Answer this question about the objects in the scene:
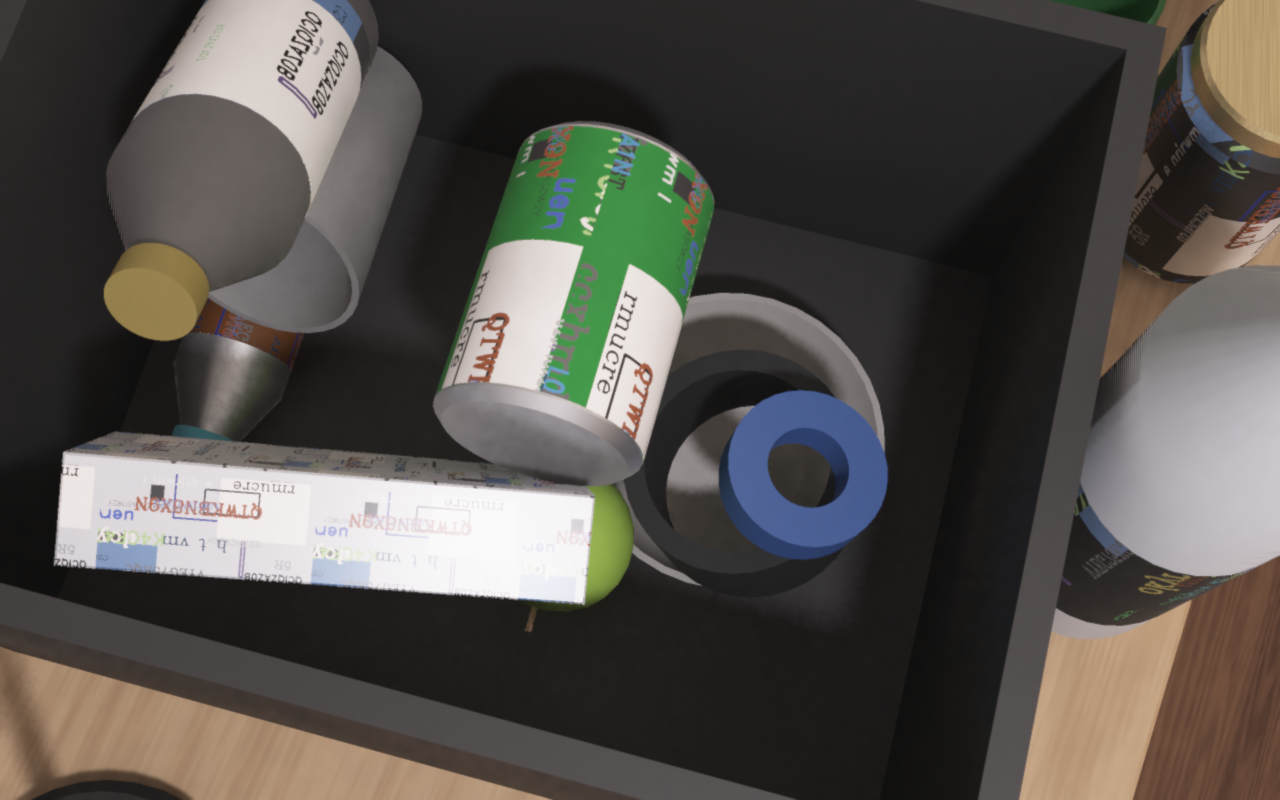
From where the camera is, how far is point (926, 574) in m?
0.718

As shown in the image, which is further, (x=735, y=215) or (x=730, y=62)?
(x=735, y=215)

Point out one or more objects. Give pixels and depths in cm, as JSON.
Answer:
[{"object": "bottle", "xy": [230, 152], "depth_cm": 52.5}]

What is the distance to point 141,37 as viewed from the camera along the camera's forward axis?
0.654 metres

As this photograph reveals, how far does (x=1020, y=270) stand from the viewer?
0.673 metres

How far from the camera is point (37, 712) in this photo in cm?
70.3

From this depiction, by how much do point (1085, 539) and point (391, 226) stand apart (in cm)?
36.1

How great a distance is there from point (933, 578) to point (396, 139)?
301 mm

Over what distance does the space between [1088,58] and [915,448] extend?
226 mm

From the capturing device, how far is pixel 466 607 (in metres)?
0.714

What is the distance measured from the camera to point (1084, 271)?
1.734 ft

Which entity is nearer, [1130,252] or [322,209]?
[322,209]

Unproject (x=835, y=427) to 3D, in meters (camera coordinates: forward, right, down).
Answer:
(0.613, 0.075, 0.011)

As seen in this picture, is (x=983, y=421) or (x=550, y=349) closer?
(x=550, y=349)

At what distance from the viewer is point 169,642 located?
49.2cm

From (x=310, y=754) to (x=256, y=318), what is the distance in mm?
192

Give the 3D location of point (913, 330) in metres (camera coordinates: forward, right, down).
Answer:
(0.752, 0.129, -0.033)

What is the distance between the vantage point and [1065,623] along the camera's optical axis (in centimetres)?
69.1
